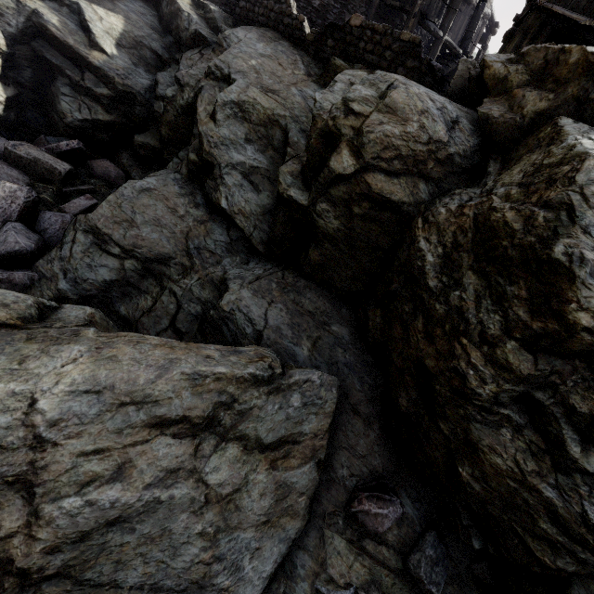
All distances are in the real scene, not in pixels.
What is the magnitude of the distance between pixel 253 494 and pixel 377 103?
5129 mm

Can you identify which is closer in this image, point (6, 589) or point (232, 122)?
point (6, 589)

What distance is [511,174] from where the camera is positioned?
356 cm

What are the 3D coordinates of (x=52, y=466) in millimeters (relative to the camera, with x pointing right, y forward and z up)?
(-1923, 2336, -1332)

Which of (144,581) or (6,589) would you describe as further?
(144,581)

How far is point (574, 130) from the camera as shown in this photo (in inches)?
126

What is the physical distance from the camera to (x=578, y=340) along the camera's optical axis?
248 cm

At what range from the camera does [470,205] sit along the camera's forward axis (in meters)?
3.49

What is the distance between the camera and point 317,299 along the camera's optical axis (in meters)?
5.02

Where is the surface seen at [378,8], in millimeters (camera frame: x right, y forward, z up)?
(3508, 12828, 12447)

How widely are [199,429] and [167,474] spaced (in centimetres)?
44

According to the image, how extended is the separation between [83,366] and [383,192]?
3946 mm

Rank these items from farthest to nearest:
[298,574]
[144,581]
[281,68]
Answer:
[281,68]
[298,574]
[144,581]

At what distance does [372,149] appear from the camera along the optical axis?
157 inches

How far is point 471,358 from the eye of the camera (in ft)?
9.60

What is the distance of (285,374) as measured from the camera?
3436 mm

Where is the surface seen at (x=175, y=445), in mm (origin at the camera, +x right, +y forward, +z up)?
(-1125, 2758, -1383)

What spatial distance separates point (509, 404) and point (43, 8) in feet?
40.4

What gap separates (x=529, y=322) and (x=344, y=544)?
10.9 ft

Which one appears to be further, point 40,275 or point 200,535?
point 40,275

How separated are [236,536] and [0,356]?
9.00ft

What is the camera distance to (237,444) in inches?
122

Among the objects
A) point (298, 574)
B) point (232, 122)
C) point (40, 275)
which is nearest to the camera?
point (298, 574)
